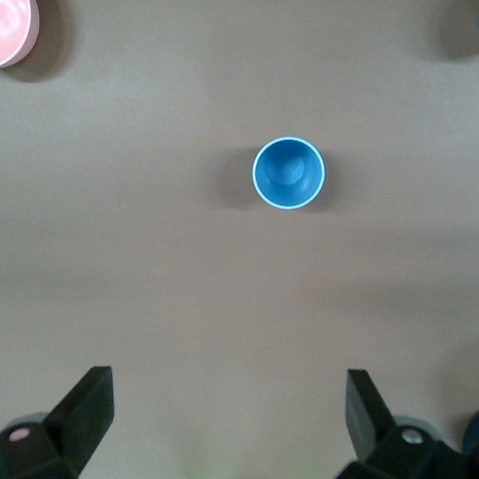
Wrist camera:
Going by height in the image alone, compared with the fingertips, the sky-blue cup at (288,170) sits higher.
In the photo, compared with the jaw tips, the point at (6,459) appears lower.
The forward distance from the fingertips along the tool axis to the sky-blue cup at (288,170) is 0.39 metres.
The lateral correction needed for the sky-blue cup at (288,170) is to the right.
